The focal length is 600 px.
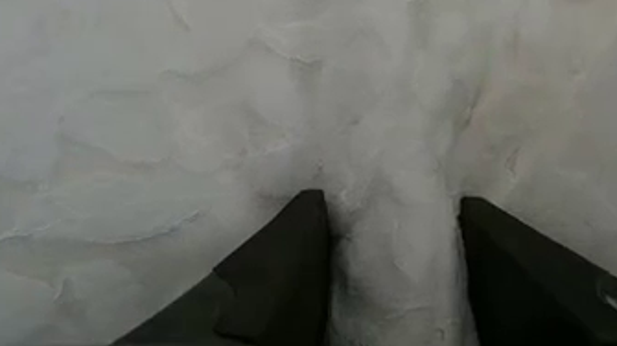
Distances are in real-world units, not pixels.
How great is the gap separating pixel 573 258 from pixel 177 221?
0.065 m

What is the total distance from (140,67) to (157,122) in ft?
0.038

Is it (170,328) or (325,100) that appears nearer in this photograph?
(170,328)

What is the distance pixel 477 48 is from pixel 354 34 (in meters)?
0.024

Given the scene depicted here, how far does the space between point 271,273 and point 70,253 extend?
0.152 feet

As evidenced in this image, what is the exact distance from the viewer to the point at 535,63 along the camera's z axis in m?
0.114

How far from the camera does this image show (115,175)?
0.358 ft

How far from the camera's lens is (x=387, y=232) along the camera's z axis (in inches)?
4.08

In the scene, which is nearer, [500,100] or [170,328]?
[170,328]

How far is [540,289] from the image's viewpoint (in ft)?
0.234

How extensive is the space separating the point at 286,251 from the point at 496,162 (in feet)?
0.160

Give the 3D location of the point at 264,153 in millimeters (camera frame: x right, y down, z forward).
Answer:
(-8, -4, 112)

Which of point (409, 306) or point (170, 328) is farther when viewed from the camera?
point (409, 306)

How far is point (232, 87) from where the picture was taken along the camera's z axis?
11.5 cm

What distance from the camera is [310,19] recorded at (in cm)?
11.5

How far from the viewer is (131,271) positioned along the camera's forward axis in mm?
106

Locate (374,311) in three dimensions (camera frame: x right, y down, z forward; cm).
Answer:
(1.1, 2.3, 10.2)

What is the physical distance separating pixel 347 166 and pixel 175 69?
0.038 metres

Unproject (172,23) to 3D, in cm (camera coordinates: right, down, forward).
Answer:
(-2.7, -3.0, 11.6)

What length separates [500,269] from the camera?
0.274 ft

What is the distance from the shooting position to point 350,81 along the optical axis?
4.38 inches
